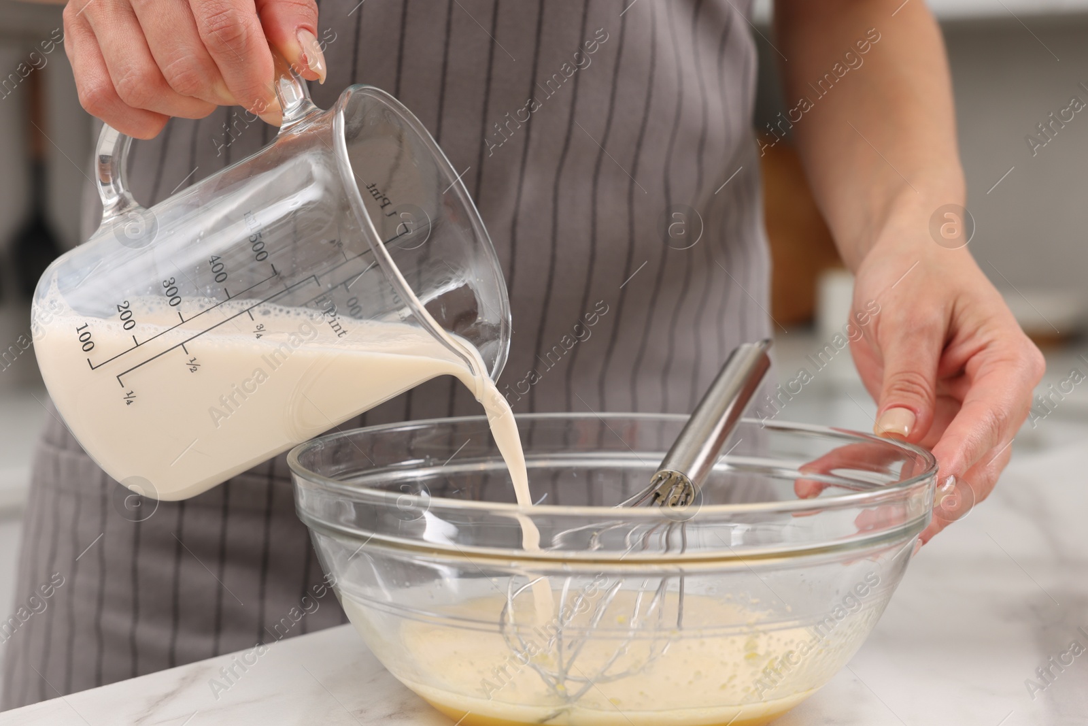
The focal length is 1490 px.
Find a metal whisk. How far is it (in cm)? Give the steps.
Location: (649, 595)
Edges: (541, 722), (766, 339)
Size in the image = √((766 - 541)² + (722 - 339)²) = 444 px
Physical size ≈ 14.3 cm
Distance from the camera = focal length · physical size / size in the image = 1490 · 14.3 / 444 = 48.0 cm
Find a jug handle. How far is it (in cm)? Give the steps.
Location: (121, 143)
Edges: (99, 190), (304, 85)
Size in the image = √((304 - 99)² + (190 - 85)²) = 230 px
Physical size ≈ 7.4 cm
Distance from the camera = focal length · physical size / size in the image = 1490 · 7.4 / 230 = 47.9 cm
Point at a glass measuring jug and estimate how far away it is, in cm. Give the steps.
Location: (270, 297)
Edges: (52, 395), (469, 203)
Size in the image = √((469 - 52)² + (395 - 203)²) = 459 px
Physical size ≈ 14.2 cm
Distance from the camera = focal length · physical size / size in the image = 1490 · 14.2 / 459 = 46.1 cm
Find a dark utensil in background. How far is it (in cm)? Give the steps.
Location: (37, 225)
Edges: (30, 297), (37, 71)
Size in the image = √((37 - 30)² + (297 - 71)²) = 226 px
Physical size ≈ 17.8 cm
Distance from the camera = focal length · physical size / size in the image = 1490 · 17.8 / 226 = 117.4 cm
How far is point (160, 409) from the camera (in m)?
0.457
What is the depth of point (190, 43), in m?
0.438
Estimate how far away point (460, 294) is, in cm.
48.9
